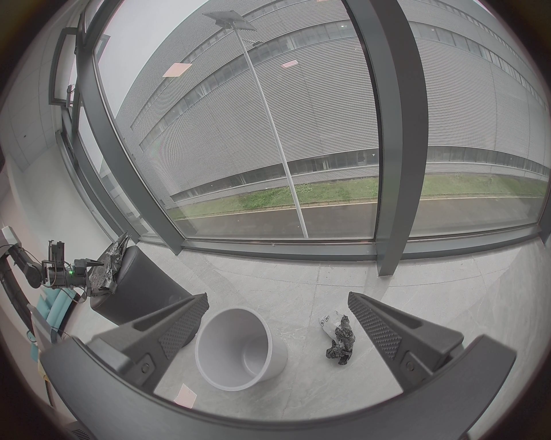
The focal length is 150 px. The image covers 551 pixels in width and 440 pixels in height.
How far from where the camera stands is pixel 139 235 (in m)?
1.813

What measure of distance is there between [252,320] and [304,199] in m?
0.478

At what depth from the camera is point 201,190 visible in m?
0.742

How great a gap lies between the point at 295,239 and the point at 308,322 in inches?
15.57

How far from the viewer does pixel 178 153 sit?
2.039 feet

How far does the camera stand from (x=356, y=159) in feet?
1.404

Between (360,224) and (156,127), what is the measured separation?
1086 millimetres

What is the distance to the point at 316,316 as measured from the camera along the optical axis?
0.503 metres

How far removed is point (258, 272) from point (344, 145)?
2.259 feet

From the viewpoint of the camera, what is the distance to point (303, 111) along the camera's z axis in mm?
383

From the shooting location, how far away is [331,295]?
54.8cm

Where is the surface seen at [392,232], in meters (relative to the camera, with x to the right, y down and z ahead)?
(0.356, 0.035, 0.383)

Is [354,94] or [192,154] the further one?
[192,154]

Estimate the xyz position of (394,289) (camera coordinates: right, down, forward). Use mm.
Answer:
(468, 270, 459)

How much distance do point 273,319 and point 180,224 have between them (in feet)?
3.261

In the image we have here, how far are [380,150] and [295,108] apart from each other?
0.958 feet

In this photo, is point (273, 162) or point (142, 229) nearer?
point (273, 162)

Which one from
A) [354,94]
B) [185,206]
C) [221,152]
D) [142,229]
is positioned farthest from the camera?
[142,229]

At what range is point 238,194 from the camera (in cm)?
68.6

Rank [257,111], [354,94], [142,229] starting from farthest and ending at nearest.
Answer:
[142,229]
[257,111]
[354,94]

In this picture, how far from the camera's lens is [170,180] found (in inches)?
30.22

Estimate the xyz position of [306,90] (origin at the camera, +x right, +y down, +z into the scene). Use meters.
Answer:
(0.088, -0.378, 0.341)

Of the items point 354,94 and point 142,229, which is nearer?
point 354,94
